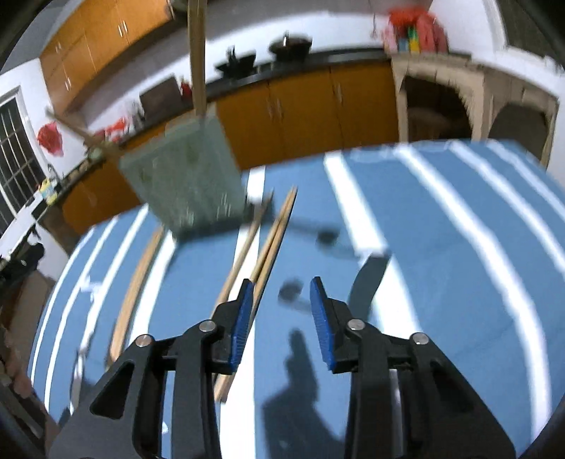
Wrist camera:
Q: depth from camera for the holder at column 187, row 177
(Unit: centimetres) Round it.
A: 22 centimetres
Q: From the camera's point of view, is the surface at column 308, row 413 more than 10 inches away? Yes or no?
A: no
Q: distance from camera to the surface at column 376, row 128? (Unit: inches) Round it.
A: 49 inches
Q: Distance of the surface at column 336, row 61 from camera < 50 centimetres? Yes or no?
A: no
